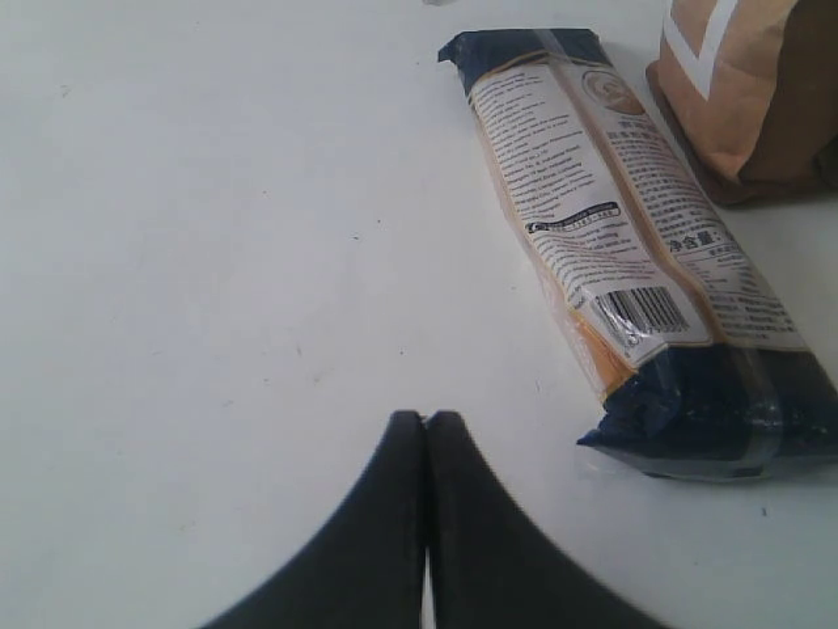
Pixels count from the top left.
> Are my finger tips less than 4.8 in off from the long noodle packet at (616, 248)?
No
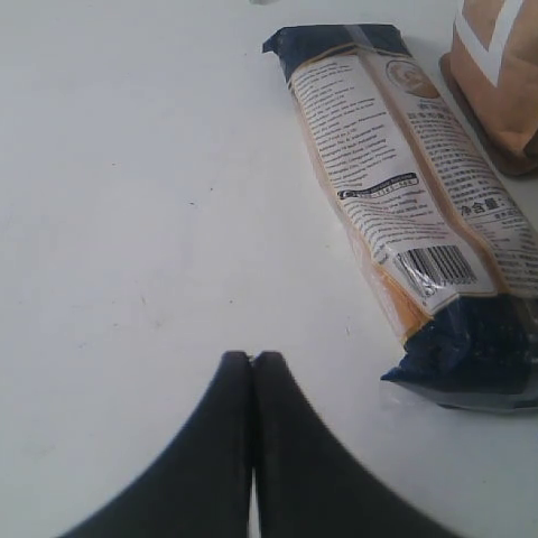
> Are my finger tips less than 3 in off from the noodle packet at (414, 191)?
No
